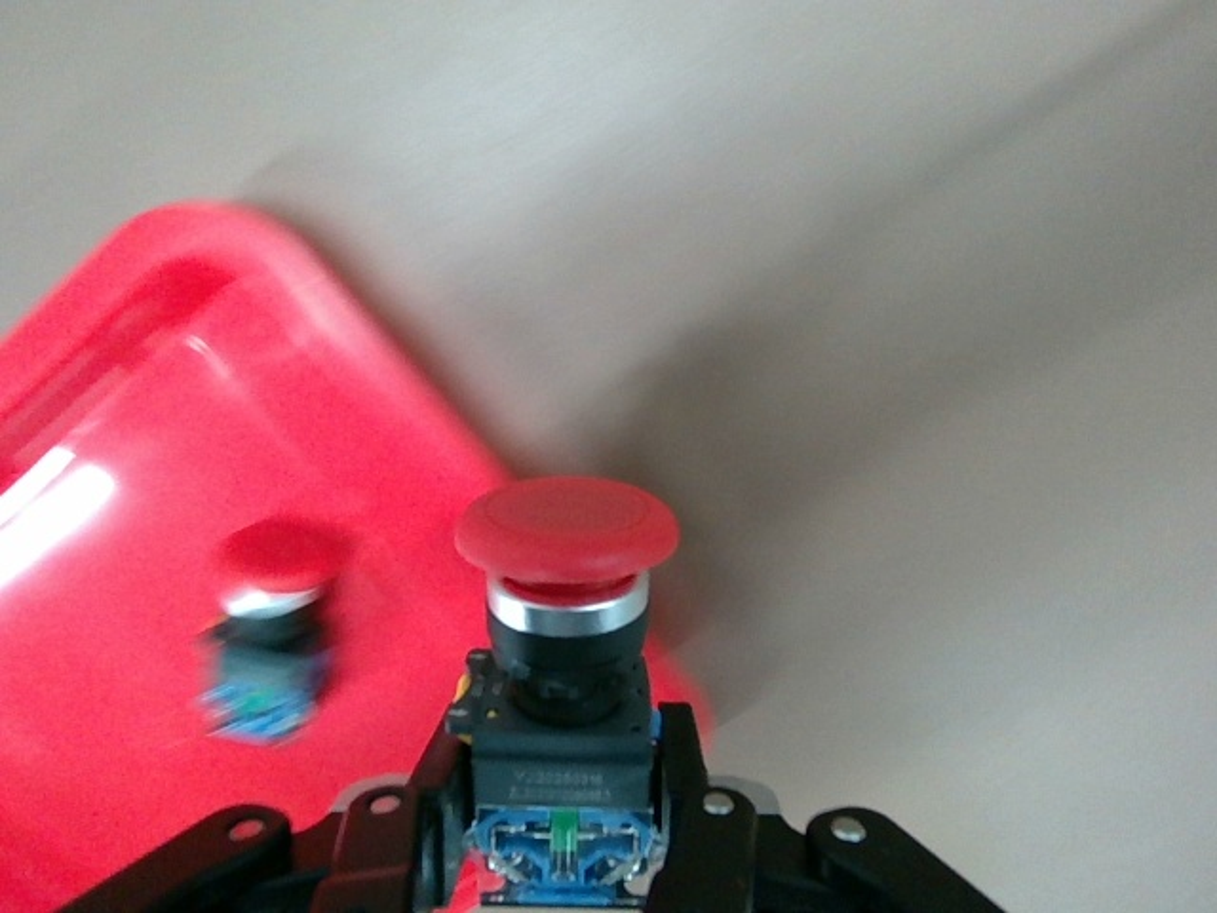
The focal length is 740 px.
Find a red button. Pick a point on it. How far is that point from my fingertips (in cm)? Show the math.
Where the fingertips would meet: pixel (568, 743), depth ≈ 16.4 cm
Red button: pixel (560, 527), depth ≈ 13.5 cm
Ahead = object depth − fingertip depth = 13.5 − 16.4 = -2.9 cm
Right of the fingertips ≈ 0.0 cm
Down from the fingertips ≈ -5.1 cm
Straight-line distance = √(ahead² + right² + down²) = √((-2.9)² + 0.0² + (-5.1)²) = 5.9 cm
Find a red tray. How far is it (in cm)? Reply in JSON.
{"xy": [200, 388], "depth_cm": 25.2}
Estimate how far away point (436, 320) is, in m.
0.244
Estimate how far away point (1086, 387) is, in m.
0.252
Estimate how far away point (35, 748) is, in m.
0.309
